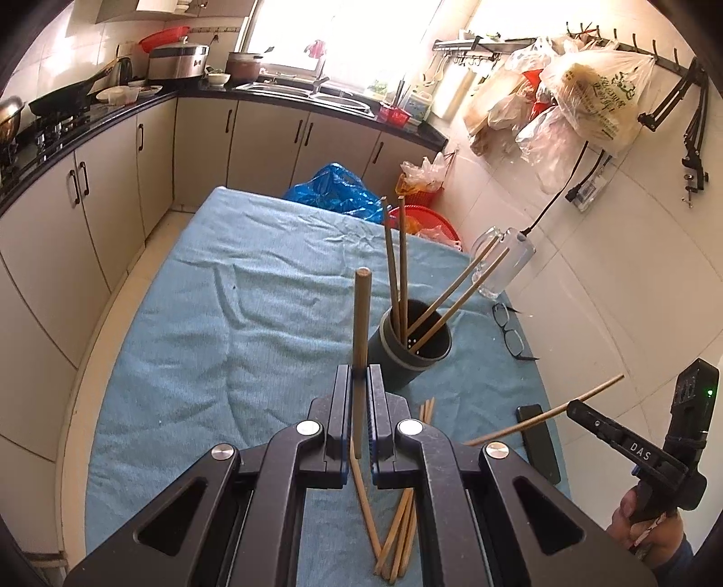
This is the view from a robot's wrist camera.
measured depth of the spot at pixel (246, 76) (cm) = 112
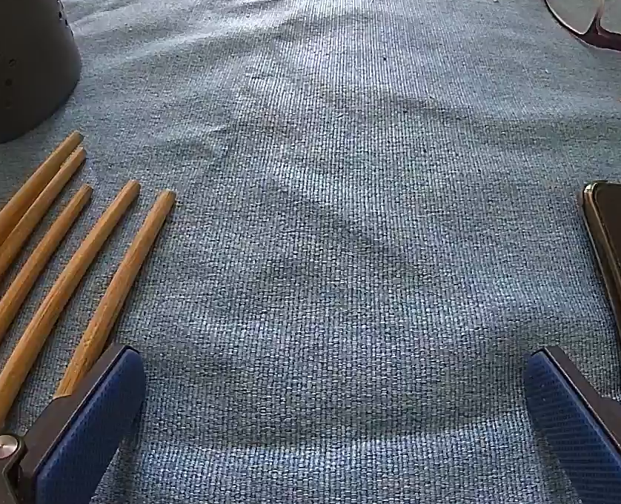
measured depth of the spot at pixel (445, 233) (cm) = 13
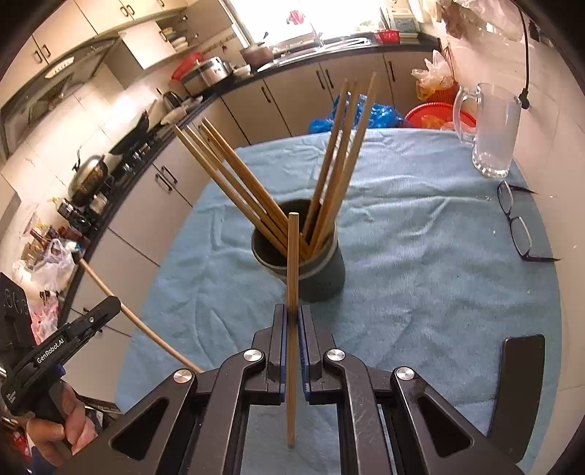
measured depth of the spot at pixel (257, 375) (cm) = 7
